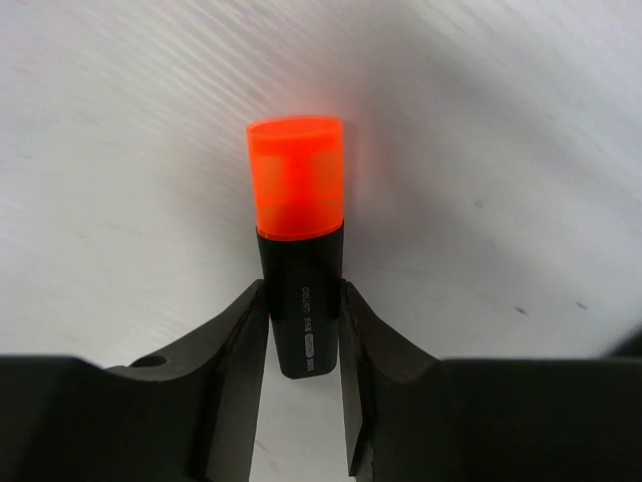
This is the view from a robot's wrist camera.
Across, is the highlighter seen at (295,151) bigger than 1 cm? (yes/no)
yes
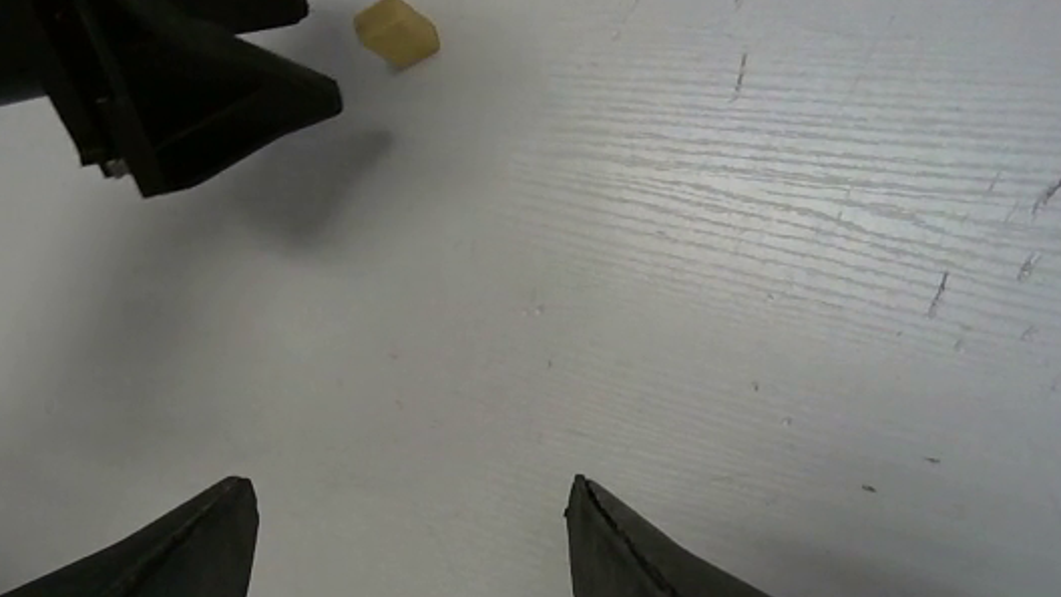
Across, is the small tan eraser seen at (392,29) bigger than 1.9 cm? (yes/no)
yes
